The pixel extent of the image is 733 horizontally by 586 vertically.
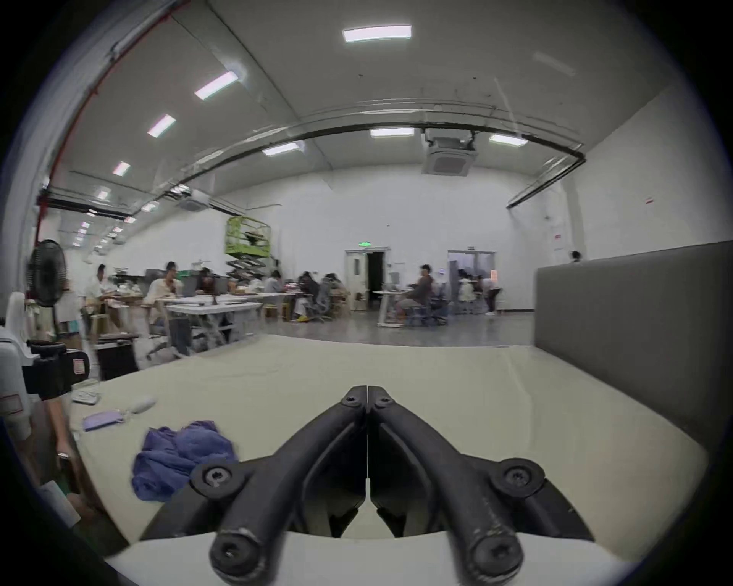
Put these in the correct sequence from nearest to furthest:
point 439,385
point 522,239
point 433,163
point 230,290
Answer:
point 439,385
point 230,290
point 433,163
point 522,239

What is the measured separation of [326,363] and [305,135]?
410.6 centimetres

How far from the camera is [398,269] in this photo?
7071 millimetres

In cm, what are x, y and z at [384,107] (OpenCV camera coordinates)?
(42.1, -438.5, 389.5)

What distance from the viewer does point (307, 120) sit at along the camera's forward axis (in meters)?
4.272

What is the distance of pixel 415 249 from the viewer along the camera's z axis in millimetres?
6948

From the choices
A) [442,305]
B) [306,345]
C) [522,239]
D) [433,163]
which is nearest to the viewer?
[306,345]

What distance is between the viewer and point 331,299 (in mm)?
5421

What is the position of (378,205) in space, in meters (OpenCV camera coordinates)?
(0.431, -3.035, 7.107)

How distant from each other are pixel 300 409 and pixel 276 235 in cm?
829.3

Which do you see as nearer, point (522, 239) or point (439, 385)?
point (439, 385)

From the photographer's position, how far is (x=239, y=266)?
6596 millimetres

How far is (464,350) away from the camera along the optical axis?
3.904ft

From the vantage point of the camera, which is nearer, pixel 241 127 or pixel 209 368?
pixel 209 368

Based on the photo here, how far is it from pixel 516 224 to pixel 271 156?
8.880 metres

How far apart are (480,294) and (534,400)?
657.1 centimetres

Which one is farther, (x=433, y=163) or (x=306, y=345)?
(x=433, y=163)

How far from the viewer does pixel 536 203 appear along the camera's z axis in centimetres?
599.9

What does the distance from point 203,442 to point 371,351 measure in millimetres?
1015

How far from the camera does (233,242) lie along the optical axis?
6.085 meters

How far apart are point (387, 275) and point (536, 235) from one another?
225.95 inches

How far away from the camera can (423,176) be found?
679.0cm

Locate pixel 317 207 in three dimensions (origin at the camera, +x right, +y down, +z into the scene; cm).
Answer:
(-180.6, -316.8, 748.1)
